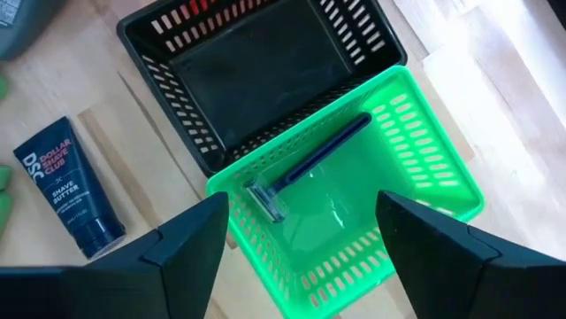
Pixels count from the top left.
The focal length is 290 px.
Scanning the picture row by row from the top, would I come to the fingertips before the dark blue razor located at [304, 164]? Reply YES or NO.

NO

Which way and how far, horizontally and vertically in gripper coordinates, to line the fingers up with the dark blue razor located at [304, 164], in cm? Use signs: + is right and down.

0.7, 2.7

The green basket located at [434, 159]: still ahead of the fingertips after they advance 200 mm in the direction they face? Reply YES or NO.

NO

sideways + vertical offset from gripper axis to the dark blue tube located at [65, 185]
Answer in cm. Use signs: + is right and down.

-16.7, 3.4

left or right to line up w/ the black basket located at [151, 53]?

left

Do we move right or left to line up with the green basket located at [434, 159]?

right

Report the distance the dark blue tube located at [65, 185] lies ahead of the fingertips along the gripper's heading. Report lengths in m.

0.091

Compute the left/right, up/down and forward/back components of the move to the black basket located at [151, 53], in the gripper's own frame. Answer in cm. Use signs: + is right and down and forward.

-10.1, -5.5, 11.7

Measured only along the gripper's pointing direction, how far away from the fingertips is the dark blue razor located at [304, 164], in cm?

11.7

